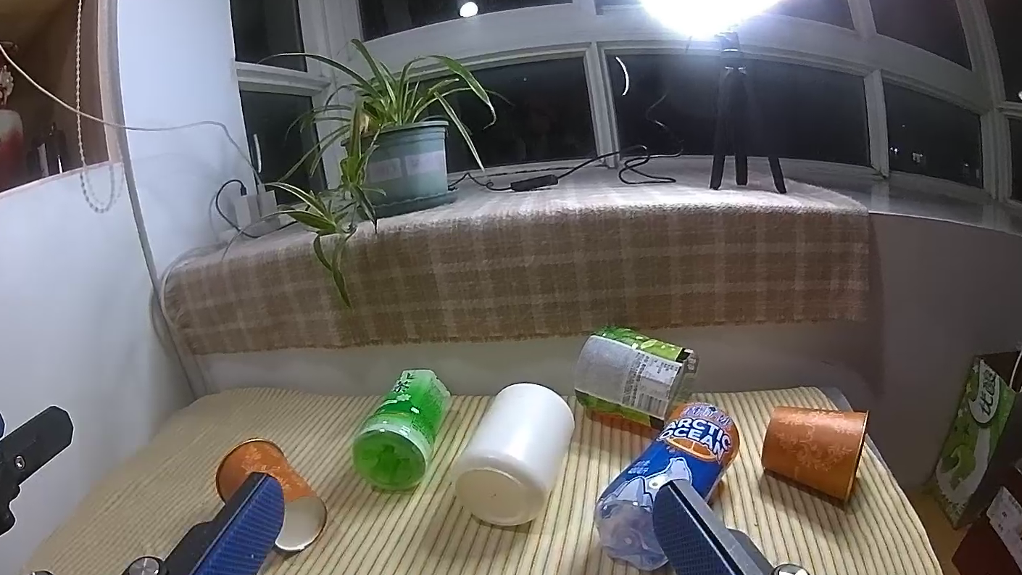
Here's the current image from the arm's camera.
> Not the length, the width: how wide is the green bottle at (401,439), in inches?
Width-wise, the green bottle at (401,439) comes in at 2.4 inches.
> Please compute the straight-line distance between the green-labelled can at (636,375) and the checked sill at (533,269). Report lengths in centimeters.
As the crow flies, the green-labelled can at (636,375) to the checked sill at (533,269) is 15.2 centimeters.
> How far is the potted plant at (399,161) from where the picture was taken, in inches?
The potted plant at (399,161) lies at roughly 21.9 inches from the camera.
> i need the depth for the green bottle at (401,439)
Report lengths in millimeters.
Seen from the camera, the green bottle at (401,439) lies at a depth of 351 millimeters.
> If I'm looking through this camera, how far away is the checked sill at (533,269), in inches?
The range from the camera to the checked sill at (533,269) is 17.6 inches.
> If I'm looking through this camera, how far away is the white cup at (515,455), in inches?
Along the camera's viewing axis, the white cup at (515,455) is 11.7 inches out.
